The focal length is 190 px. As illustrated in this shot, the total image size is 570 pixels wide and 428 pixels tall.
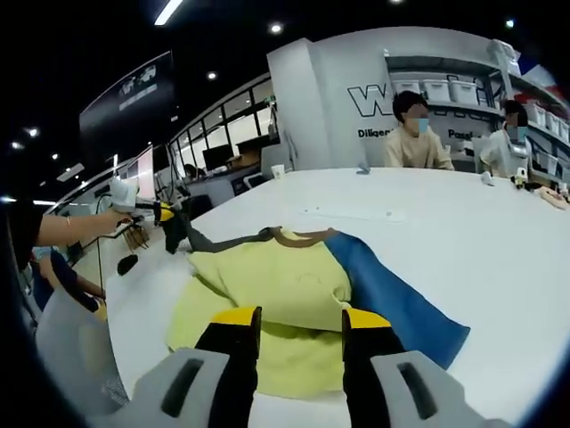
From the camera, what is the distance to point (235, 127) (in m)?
3.905

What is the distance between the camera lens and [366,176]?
2.493ft

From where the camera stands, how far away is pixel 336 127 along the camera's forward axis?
8.011ft

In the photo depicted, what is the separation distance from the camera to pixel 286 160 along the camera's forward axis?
2.410 metres

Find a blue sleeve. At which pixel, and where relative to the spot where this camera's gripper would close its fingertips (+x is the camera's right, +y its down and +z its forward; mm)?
[393,300], offset (114, 42, 74)

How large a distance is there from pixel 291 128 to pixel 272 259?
8.564ft

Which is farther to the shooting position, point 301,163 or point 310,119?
point 301,163

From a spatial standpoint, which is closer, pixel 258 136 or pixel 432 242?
pixel 432 242

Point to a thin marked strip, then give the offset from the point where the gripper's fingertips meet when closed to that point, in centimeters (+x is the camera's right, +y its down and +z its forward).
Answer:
[350, 214], offset (13.0, -7.7, 33.5)

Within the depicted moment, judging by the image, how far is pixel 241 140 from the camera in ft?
13.030

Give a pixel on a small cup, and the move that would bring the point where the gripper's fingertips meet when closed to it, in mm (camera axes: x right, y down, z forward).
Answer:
(278, 168), offset (-99, -350, 871)

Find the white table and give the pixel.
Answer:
(499,241)

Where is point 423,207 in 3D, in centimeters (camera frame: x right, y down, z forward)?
(33.9, -4.1, 41.2)

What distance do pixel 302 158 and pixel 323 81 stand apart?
1252mm

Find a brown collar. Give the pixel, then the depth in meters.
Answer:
(295, 237), 0.399 meters

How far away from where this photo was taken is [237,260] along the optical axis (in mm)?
362

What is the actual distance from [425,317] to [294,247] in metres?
0.267

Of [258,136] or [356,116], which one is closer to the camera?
[356,116]

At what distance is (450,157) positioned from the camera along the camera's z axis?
0.877m

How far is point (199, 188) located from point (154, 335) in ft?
9.156

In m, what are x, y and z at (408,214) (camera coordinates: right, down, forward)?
(0.277, -0.021, 0.399)

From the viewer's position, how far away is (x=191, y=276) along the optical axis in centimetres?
34.2
